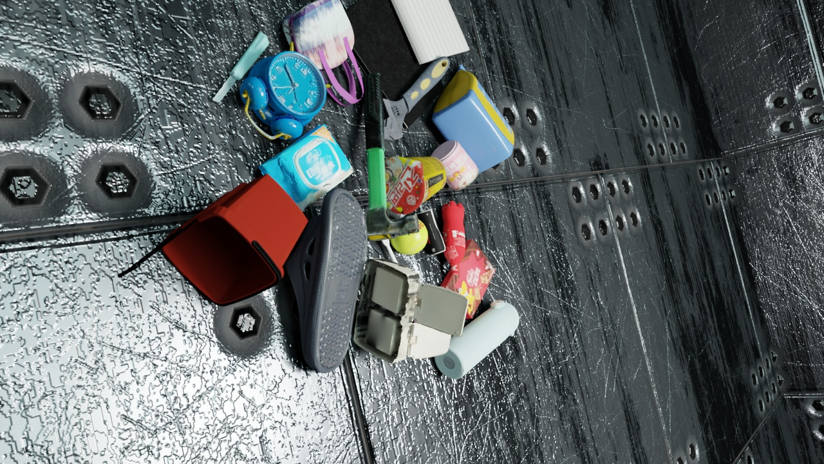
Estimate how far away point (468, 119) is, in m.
1.161
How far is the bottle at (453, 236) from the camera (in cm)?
111.1
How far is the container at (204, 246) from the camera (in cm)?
71.9
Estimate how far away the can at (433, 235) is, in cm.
108.2
